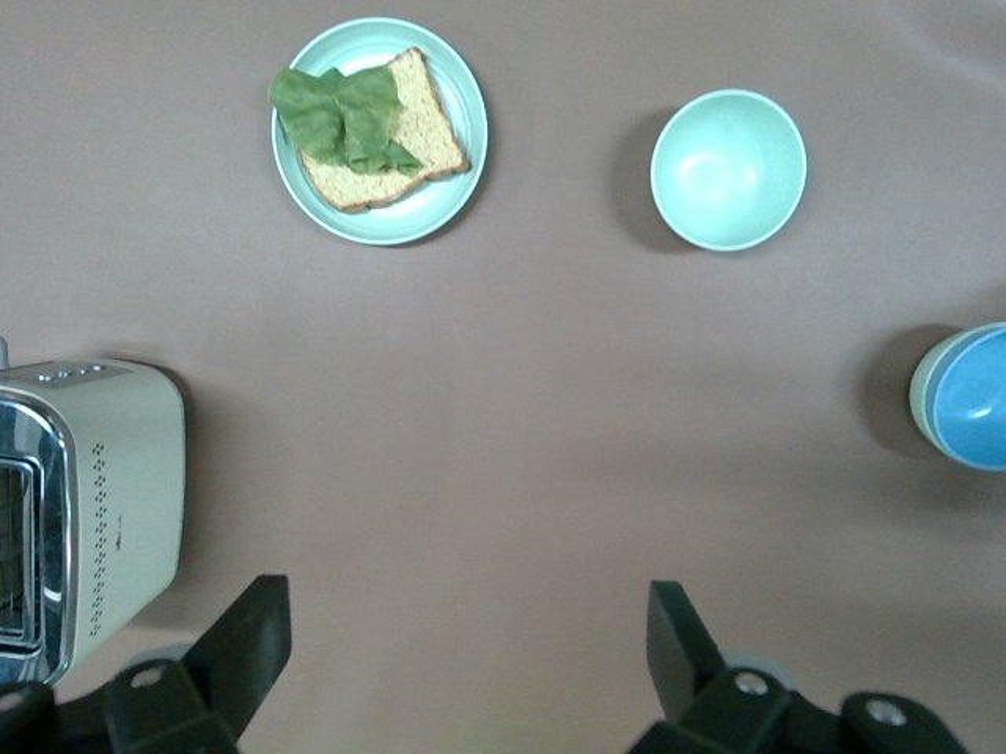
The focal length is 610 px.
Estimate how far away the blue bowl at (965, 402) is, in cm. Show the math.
Real size ≈ 11.7 cm
Opposite edges: (965, 338), (965, 464)
Size in pixels = 464 - 338 = 126 px
Depth = focal length * real size / size in pixels = 610 * 11.7 / 126 = 56.6 cm
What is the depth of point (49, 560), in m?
0.47
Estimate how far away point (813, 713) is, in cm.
10.5
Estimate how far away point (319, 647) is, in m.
0.66
